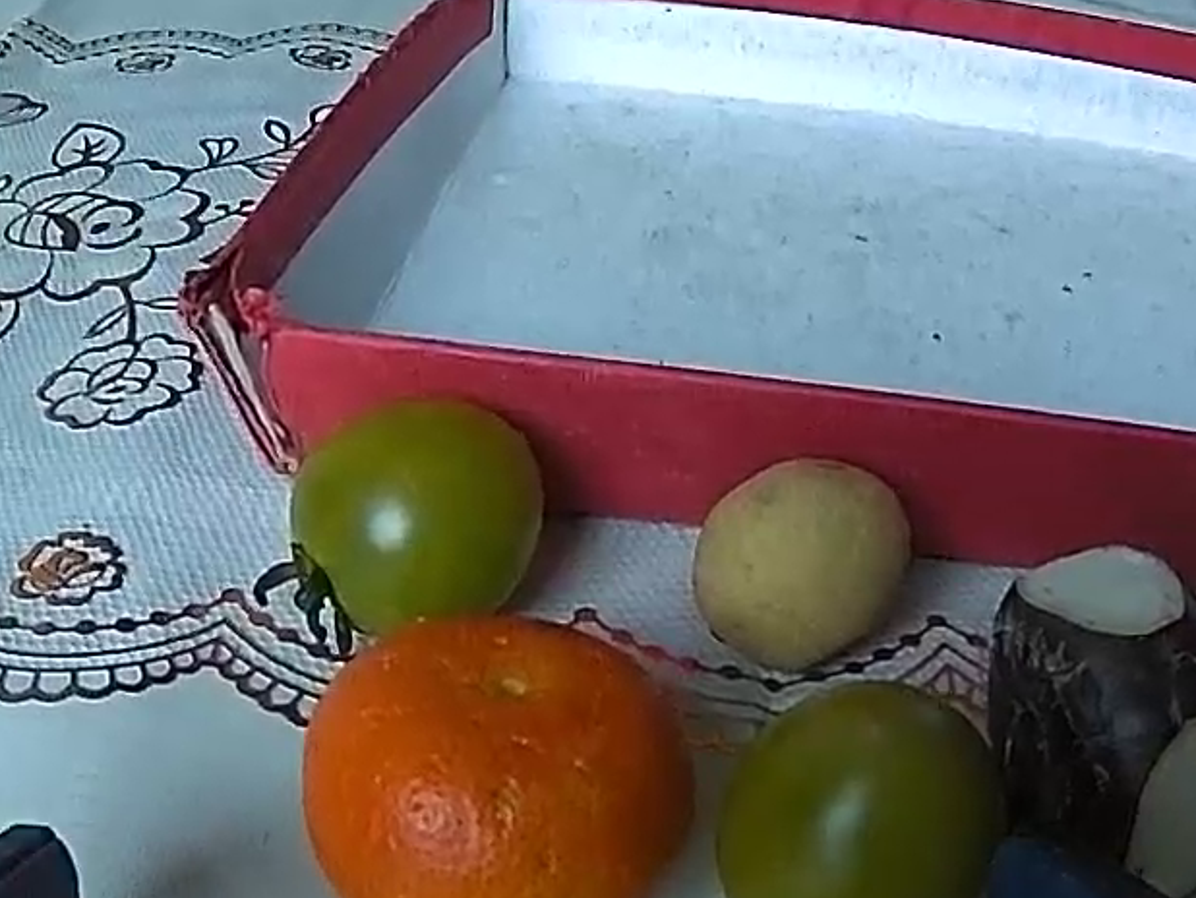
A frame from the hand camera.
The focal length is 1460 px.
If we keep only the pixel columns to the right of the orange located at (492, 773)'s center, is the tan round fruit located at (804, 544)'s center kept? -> yes
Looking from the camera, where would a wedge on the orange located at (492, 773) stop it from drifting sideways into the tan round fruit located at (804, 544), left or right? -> right
